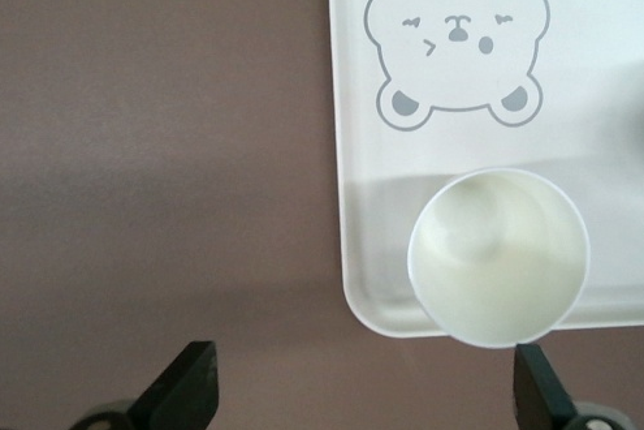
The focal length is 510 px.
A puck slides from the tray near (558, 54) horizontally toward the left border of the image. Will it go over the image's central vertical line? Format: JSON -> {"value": "yes"}
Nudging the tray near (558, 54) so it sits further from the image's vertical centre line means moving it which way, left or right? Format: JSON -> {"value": "right"}
